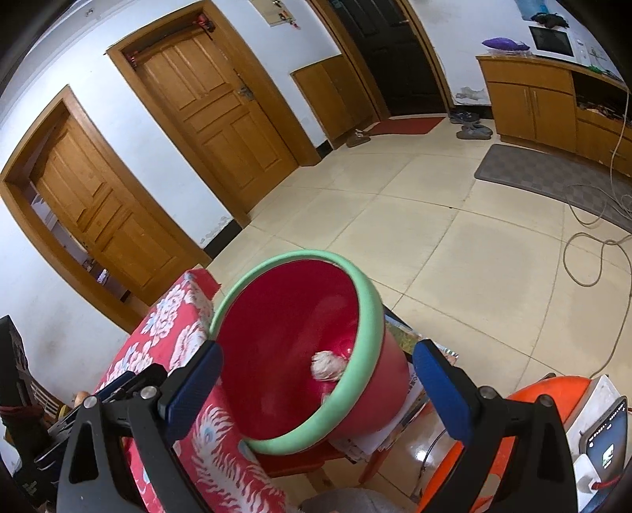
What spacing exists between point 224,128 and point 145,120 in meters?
0.737

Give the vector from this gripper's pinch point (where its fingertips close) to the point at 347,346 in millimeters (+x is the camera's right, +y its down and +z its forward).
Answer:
(58, 106, 331)

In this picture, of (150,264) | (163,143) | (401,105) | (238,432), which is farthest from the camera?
(401,105)

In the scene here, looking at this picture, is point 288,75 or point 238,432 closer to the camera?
point 238,432

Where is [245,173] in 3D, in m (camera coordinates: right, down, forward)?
(-0.643, -0.907, 1.973)

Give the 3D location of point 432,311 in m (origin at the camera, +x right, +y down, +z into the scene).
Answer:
(0.374, 0.120, 0.719)

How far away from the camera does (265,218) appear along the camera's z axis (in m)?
1.819

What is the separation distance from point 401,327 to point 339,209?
1055 millimetres

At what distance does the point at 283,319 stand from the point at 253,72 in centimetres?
212.0

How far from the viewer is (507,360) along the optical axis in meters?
0.488

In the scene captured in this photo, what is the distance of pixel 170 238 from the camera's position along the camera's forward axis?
5.729ft

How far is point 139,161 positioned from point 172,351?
1.656m

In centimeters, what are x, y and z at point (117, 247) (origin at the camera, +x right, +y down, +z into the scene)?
(-174.3, -23.7, 157.6)

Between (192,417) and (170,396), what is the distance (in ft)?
0.048

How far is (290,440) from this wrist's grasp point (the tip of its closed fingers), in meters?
0.103

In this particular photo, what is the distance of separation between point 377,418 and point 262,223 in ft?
5.554

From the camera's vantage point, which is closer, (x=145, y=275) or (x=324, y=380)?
(x=324, y=380)

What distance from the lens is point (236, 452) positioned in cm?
15.6

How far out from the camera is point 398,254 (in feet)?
3.106

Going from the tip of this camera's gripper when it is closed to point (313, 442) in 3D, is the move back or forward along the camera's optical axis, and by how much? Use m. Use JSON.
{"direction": "forward", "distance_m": 0.029}

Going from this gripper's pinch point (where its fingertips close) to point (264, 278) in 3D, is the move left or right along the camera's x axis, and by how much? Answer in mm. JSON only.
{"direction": "left", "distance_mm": 76}

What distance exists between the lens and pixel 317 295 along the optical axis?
364 mm

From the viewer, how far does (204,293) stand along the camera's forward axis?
0.455 meters

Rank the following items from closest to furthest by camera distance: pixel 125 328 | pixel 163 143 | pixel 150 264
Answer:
pixel 163 143 < pixel 125 328 < pixel 150 264

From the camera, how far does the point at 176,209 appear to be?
1.531m

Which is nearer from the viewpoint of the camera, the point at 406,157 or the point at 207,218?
the point at 406,157

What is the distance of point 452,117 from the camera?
1480 mm
